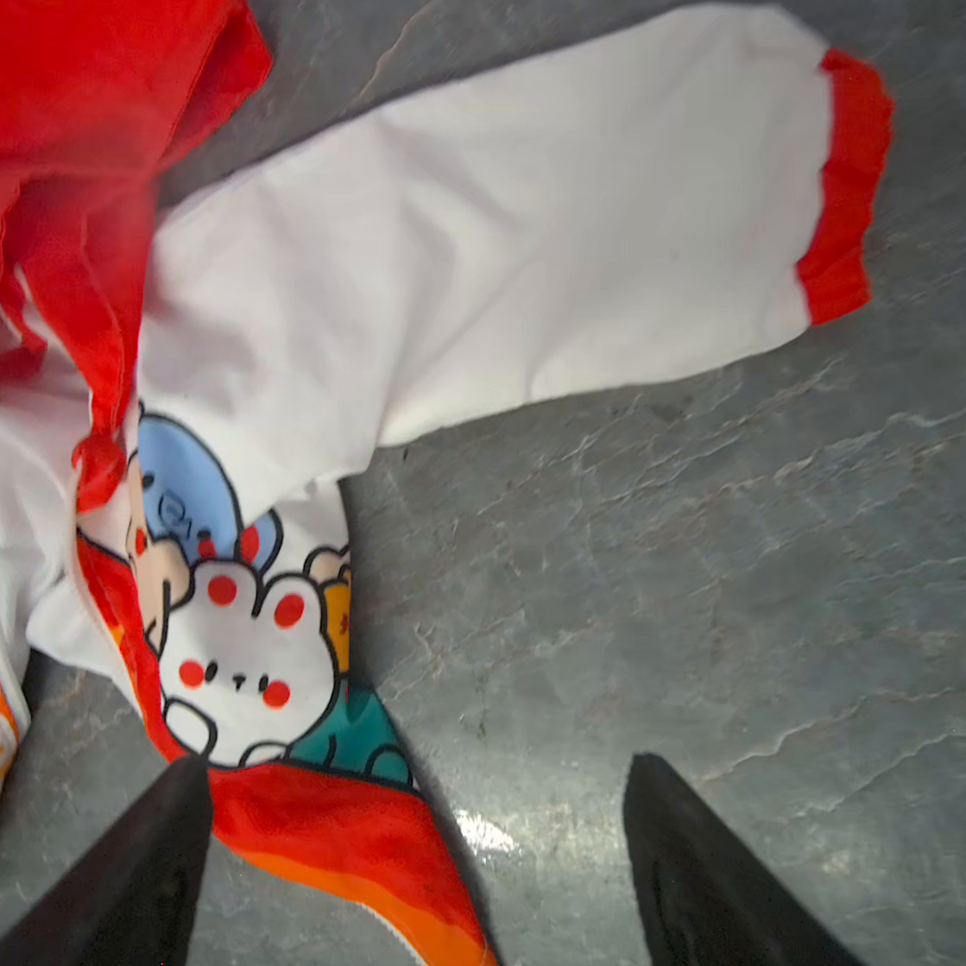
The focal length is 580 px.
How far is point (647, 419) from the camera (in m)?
0.22
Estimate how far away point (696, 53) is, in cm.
20.1
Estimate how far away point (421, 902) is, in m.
0.24
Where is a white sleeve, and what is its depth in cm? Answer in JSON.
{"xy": [541, 233], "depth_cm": 21.8}
